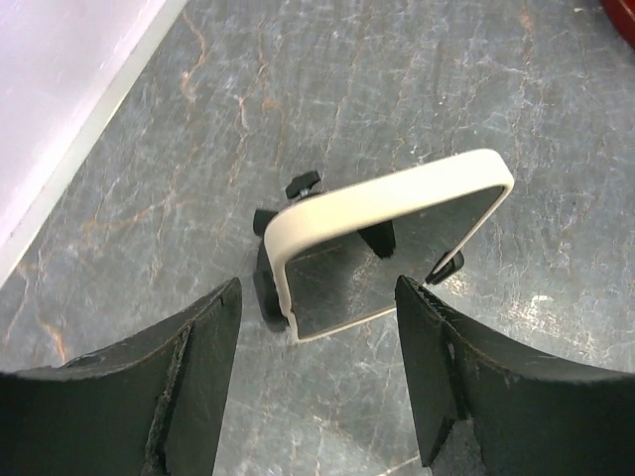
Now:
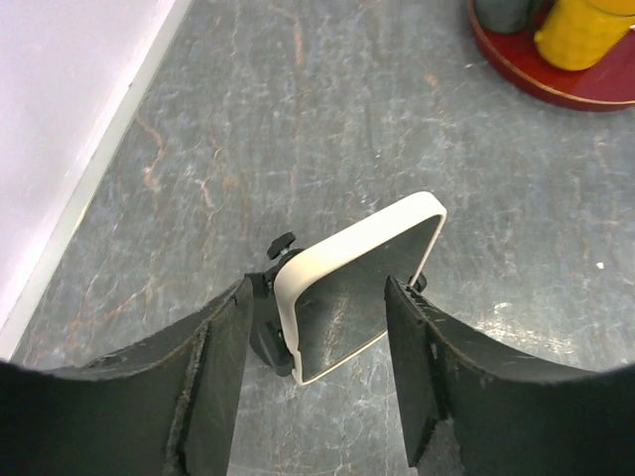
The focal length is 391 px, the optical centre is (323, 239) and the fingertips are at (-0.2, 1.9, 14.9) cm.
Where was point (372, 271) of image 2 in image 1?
[406, 231]
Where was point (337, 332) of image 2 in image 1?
[354, 288]
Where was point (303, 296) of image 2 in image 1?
[302, 253]
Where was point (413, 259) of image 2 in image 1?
[454, 227]
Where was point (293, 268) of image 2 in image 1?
[288, 222]
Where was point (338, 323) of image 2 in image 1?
[357, 280]
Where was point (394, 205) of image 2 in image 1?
[442, 163]
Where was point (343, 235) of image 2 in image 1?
[366, 191]
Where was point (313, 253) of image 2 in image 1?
[316, 208]
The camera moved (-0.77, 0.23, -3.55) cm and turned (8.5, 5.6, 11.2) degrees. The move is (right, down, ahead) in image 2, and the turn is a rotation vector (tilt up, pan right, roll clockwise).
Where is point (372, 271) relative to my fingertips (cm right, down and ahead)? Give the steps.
In image 1: (406, 231)
Lens distortion: small
With the camera's turn undone = (406, 231) rotated by (-8.5, -5.6, -11.2) degrees = (370, 276)
Parallax in y = 276 - 271 = 5 px, too small to triangulate
Depth ~ 15.7 cm
Right of the camera = (x - centre x) * depth / focal length = (372 - 323) * 15.7 / 391 = 2.0 cm
Down from the camera = (y - centre y) * depth / focal length = (271 - 239) * 15.7 / 391 = 1.3 cm
Offset = (right, down, depth) - fingertips = (2.0, 1.3, 15.7) - (-0.2, 1.9, 14.9) = (2.2, -0.6, 0.8) cm
If I closed now, would that point be between the fingertips? maybe
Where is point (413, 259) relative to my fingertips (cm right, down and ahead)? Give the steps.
In image 1: (454, 227)
Lens distortion: small
With the camera's turn undone = (454, 227) rotated by (-8.5, -5.6, -11.2) degrees = (414, 263)
Parallax in y = 263 - 259 = 4 px, too small to triangulate
Depth ~ 17.6 cm
Right of the camera = (x - centre x) * depth / focal length = (413 - 323) * 17.6 / 391 = 4.1 cm
Down from the camera = (y - centre y) * depth / focal length = (259 - 239) * 17.6 / 391 = 0.9 cm
Offset = (right, down, depth) - fingertips = (4.1, 0.9, 17.6) - (-0.2, 1.9, 14.9) = (4.3, -1.0, 2.7) cm
If I closed now, would that point be between the fingertips? no
